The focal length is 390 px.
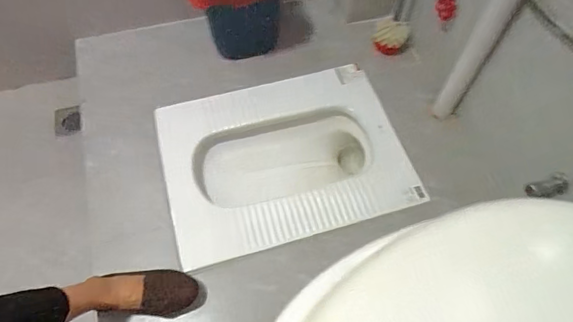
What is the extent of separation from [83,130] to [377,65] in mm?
888

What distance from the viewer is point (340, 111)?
3.568 ft

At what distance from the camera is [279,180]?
1.084 metres

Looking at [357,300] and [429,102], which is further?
[429,102]

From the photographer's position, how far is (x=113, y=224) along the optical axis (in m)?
0.999

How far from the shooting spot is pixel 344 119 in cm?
110.6

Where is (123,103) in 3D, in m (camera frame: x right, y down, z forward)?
(-0.496, -0.175, 1.186)

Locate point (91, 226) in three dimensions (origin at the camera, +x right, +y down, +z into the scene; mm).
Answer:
(-495, 165, 991)

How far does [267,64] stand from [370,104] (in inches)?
12.94

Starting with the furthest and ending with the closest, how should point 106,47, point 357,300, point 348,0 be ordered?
point 348,0 > point 106,47 > point 357,300

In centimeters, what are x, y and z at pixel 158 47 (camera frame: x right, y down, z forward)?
(-37.9, -33.5, 115.5)

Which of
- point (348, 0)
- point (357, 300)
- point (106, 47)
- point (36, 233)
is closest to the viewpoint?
point (357, 300)

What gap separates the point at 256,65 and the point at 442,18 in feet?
1.698

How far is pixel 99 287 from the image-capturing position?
0.728 meters

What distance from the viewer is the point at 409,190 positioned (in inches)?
37.20

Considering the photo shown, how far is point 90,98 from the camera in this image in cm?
116.8

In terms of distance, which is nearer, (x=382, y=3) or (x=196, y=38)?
(x=196, y=38)

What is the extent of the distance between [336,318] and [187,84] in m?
0.926

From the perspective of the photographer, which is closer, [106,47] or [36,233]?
[36,233]

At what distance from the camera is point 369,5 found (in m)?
1.302

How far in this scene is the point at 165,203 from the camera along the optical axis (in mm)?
982

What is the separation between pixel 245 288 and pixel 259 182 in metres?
0.331

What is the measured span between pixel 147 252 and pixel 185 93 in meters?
0.475
